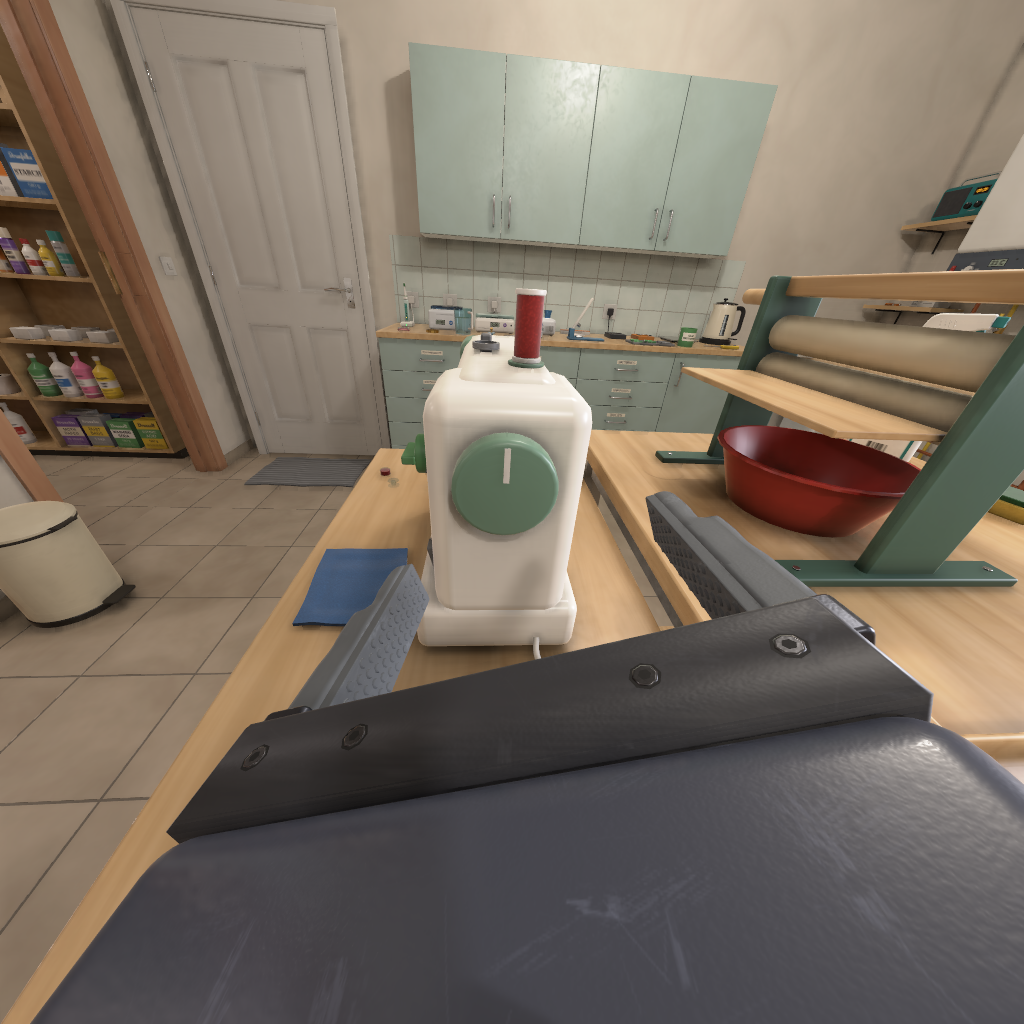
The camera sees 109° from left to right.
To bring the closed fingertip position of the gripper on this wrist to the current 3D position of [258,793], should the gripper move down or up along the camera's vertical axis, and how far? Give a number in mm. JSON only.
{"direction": "down", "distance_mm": 29}

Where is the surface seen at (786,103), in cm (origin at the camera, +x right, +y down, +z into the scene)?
(140.2, -208.6, 185.7)

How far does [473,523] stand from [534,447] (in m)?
0.071

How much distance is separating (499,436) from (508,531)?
71 mm

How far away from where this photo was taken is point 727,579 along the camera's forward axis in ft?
0.286

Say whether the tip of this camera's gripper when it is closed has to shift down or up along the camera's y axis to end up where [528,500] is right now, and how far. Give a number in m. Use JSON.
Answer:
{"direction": "up", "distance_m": 0.025}

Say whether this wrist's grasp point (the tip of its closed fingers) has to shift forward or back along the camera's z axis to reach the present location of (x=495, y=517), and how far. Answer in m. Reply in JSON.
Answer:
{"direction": "forward", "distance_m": 0.109}

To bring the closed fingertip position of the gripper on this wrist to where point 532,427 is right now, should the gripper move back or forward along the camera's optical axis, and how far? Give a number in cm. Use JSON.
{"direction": "forward", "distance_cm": 9.7}

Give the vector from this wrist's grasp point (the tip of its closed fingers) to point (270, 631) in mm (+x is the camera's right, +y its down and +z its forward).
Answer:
(-262, 109, 228)

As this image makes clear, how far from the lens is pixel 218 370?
2.271 m

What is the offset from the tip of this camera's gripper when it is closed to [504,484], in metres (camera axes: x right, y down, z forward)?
(-0.013, -0.036, 0.095)

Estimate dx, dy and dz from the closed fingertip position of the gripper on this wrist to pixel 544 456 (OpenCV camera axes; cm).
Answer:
(1.4, -5.4, 8.7)

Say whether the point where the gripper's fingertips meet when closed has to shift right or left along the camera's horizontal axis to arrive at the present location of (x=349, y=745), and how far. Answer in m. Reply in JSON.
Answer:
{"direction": "left", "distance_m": 0.035}

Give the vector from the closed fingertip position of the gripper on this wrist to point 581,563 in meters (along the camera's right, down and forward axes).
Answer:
(0.090, 0.055, 0.353)

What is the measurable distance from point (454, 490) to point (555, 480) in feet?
0.230

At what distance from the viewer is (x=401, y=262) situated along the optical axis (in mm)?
2107

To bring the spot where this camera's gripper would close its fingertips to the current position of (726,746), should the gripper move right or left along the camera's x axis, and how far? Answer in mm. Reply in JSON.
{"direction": "right", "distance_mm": 19}

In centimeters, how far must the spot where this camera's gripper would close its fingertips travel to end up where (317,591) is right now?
37.0

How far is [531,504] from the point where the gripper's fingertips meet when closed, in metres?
0.107

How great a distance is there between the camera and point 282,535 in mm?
1764
